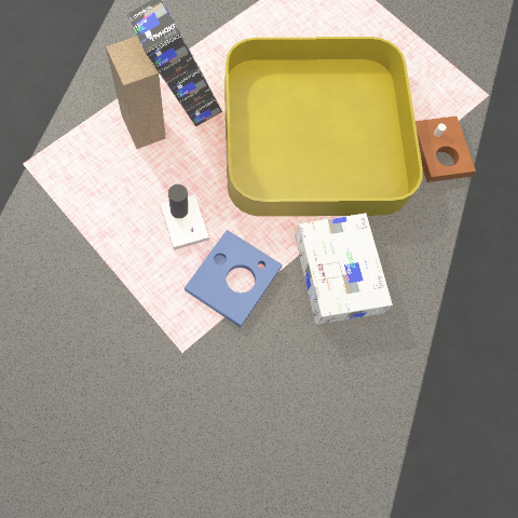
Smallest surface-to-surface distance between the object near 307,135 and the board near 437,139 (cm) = 1.3
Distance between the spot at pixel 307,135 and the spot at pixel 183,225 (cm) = 25.3
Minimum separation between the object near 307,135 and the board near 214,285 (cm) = 4.3
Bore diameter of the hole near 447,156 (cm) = 3.6
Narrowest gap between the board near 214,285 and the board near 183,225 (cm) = 1.5
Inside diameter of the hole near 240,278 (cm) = 4.3
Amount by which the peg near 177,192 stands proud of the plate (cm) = 6.0
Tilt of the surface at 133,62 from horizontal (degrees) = 0
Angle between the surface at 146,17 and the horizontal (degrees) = 18
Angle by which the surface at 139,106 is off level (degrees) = 90
